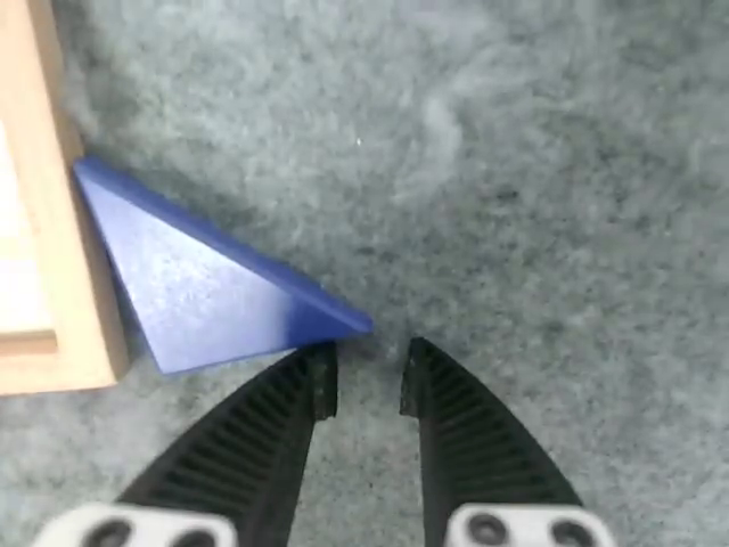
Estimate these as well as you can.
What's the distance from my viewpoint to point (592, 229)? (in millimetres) 113 millimetres
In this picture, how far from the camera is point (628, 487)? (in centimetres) 13.1 centimetres
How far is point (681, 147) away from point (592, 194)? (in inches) 0.8 inches
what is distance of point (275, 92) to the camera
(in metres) 0.107 metres
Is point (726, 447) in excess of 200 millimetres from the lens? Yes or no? no
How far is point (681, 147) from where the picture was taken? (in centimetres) 10.9 centimetres
